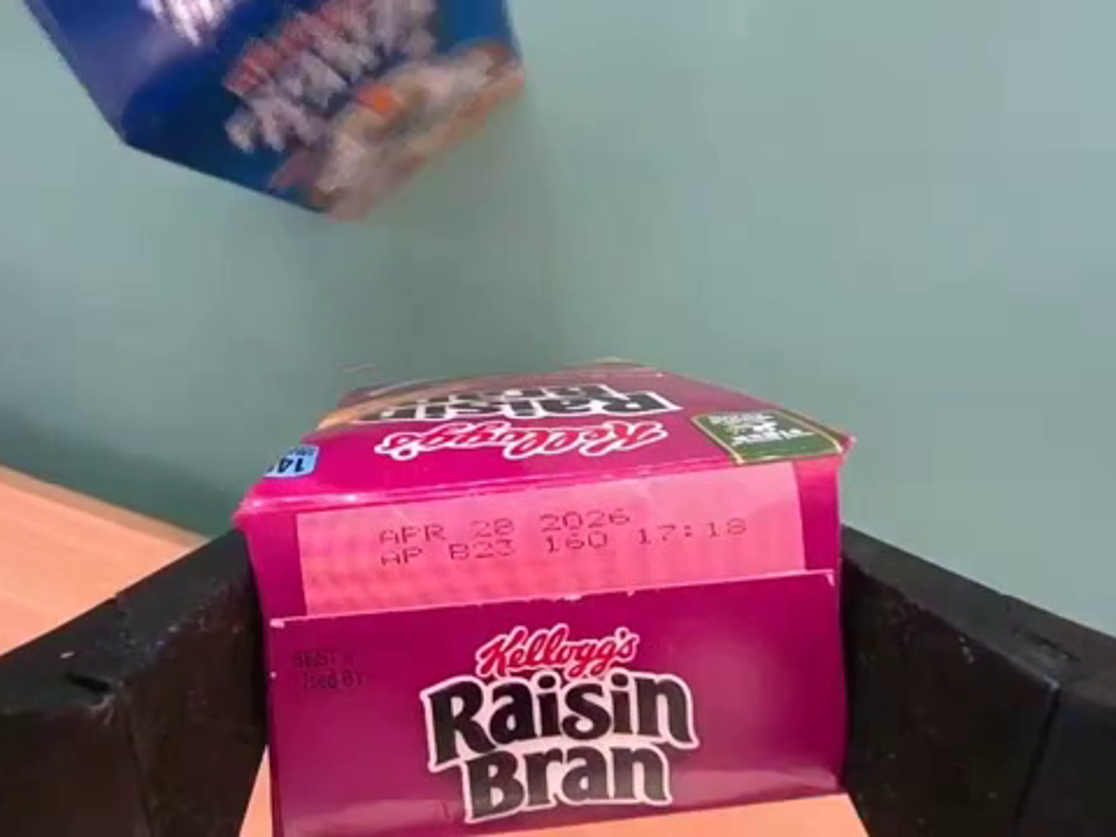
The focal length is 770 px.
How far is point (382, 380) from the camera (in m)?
0.262
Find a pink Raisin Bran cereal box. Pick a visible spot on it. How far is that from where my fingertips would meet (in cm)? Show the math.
Where the fingertips would meet: at (558, 549), depth ≈ 10.9 cm
Pink Raisin Bran cereal box: at (545, 628), depth ≈ 8.4 cm
Forward = object depth − fingertip depth = 8.4 − 10.9 = -2.5 cm
Right of the fingertips ≈ -0.4 cm
Down from the fingertips ≈ 0.5 cm
Total distance = √(forward² + right² + down²) = √((-2.5)² + (-0.4)² + 0.5²) = 2.6 cm
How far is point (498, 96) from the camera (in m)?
0.239
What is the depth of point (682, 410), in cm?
11.1
